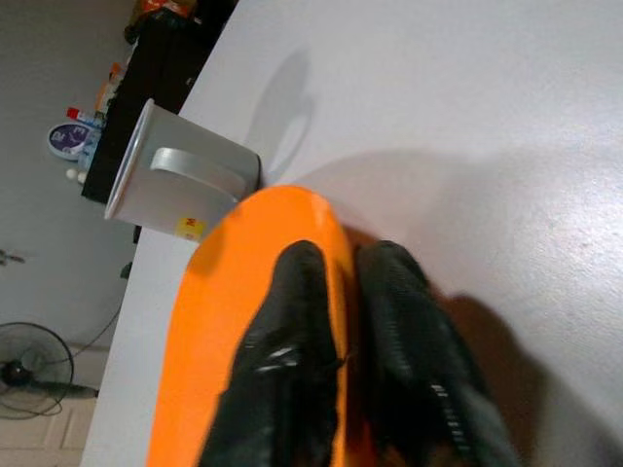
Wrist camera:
Give the depth of the surface at column 259, row 87 relative to the camera.
a. 34.4 centimetres
b. 69.3 centimetres
a. 34.4 centimetres

If you measured straight from the surface at column 228, row 228 to the surface at column 394, row 97 with a ruler, what would you get?
a. 8.3 centimetres
b. 16.6 centimetres
c. 11.8 centimetres
c. 11.8 centimetres

Where along the depth axis is the surface at column 228, row 228, counting from the camera?
a. 7.7 centimetres
b. 23.0 centimetres
c. 13.3 centimetres
b. 23.0 centimetres

farther from camera: the surface at column 532, row 399 than the surface at column 394, row 97?
a. No
b. Yes
a. No

